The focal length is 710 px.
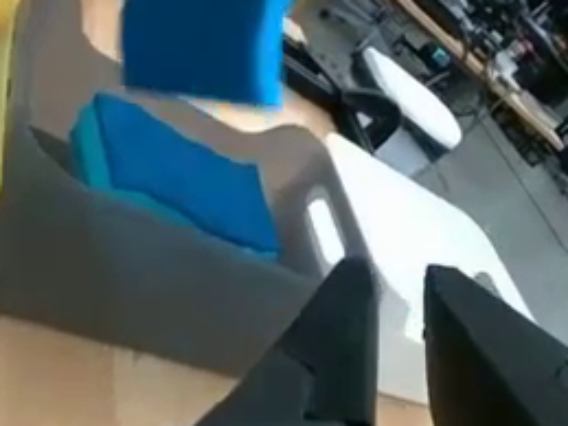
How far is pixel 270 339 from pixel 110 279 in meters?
0.093

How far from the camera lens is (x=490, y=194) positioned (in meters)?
4.403

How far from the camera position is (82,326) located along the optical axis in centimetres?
31.2

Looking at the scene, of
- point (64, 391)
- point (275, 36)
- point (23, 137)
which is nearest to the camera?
point (275, 36)

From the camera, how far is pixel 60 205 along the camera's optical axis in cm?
25.8

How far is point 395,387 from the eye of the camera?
0.451 meters

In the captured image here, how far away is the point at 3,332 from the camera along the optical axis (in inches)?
11.42

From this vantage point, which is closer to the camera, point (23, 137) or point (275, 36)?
point (275, 36)

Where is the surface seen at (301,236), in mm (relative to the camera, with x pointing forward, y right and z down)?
(417, 11, 13)

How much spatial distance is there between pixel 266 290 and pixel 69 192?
0.104 meters

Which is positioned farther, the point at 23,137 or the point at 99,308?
the point at 99,308

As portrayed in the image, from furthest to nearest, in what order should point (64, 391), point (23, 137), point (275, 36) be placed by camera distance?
point (64, 391) > point (23, 137) > point (275, 36)

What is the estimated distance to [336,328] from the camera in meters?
0.081

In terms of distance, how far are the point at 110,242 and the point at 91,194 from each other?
0.087 ft

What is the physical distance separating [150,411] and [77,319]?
0.051 m

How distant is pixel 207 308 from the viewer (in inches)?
12.68

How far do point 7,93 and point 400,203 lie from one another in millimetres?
284

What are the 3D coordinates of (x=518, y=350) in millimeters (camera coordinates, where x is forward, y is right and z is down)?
(74, 25, 14)

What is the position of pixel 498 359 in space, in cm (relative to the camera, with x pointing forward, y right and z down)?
(7.2, 2.2, 1.5)

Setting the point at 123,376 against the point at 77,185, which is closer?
the point at 77,185

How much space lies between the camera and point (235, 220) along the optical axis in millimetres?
359

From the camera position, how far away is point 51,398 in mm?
287

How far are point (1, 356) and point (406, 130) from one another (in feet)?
6.437
